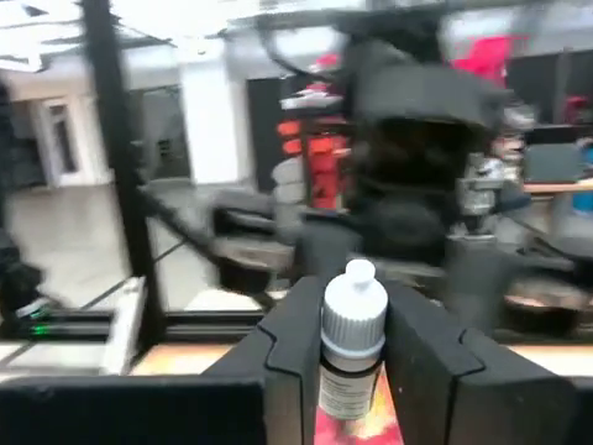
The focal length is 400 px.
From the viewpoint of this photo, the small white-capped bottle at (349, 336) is 9 cm away.
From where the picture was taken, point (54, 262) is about 332 cm away.
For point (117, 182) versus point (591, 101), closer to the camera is point (117, 182).
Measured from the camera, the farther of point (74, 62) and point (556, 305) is point (74, 62).
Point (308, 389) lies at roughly 6 cm from the camera.
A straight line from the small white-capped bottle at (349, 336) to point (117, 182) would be 51 cm long.
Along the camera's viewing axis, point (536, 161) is 182 cm out.
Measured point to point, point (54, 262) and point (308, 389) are 383 cm apart.
